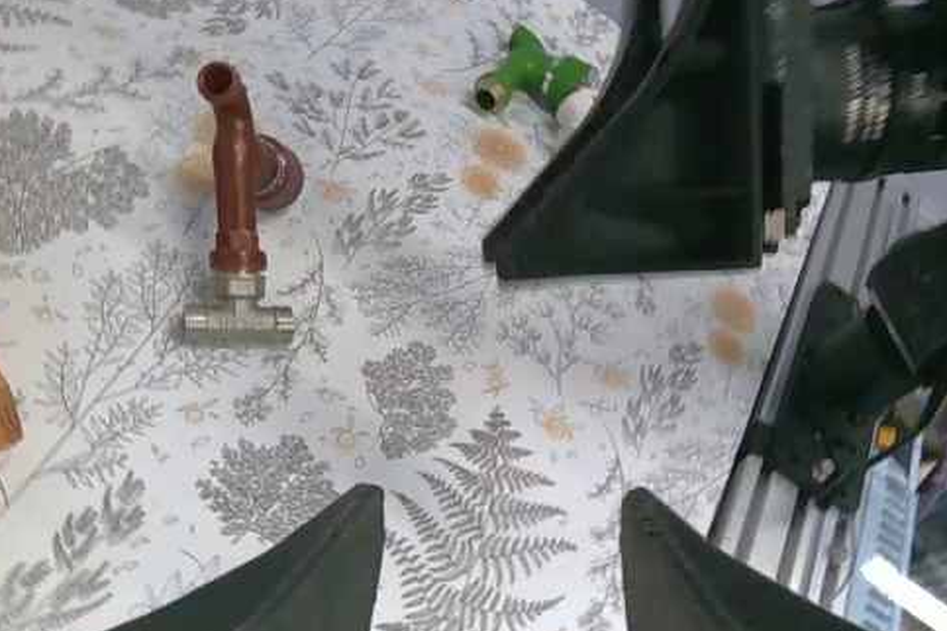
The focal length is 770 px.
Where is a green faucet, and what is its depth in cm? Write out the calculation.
Location: (548, 77)
Edges: (501, 63), (559, 103)
Size in pixels = sqrt((559 - 501)**2 + (103 - 63)**2) = 70 px
True size ~ 5.1 cm
Depth = focal length * true size / size in pixels = 770 * 5.1 / 70 = 56.1 cm
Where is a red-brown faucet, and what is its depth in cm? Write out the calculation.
Location: (257, 169)
Edges: (238, 342), (250, 109)
Size in pixels = sqrt((250 - 238)**2 + (342 - 109)**2) = 233 px
True size ~ 11.4 cm
Depth = focal length * true size / size in pixels = 770 * 11.4 / 233 = 37.7 cm
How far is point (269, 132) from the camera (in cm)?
46.0
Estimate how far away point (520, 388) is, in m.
0.440
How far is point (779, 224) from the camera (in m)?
0.238
